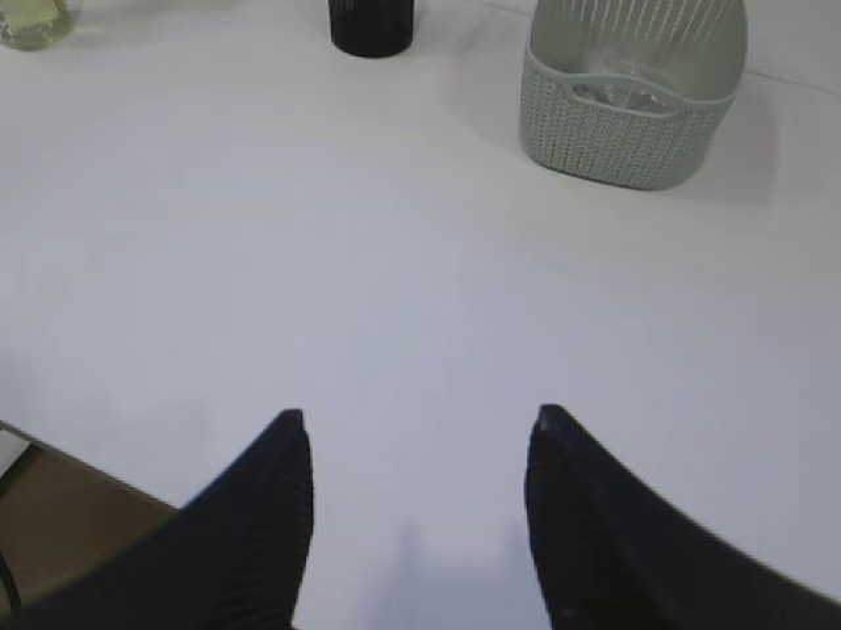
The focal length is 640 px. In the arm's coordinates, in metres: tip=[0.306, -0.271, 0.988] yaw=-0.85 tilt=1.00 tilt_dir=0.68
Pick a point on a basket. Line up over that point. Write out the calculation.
Basket: pixel (637, 84)
Going straight down, the gripper lands at: (376, 598)
Error right in the image: about 0.161 m
Error up in the image: about 0.297 m
Image right, in the arm's axes = (cos(yaw), sin(yaw)) = (cos(-0.85), sin(-0.85)) = (0.660, -0.751)
Image up, in the arm's axes = (-sin(yaw), cos(yaw)) = (0.751, 0.660)
Move = error right * image right + error up * image up = 0.161 * (0.660, -0.751) + 0.297 * (0.751, 0.660) = (0.329, 0.075) m
Goal = tip + move = (0.306, -0.271) + (0.329, 0.075) = (0.635, -0.196) m
Length of the move = sqrt(0.329^2 + 0.075^2) = 0.337 m
Lined up before moving (within 0.02 m)? 0.337 >= 0.02, so no
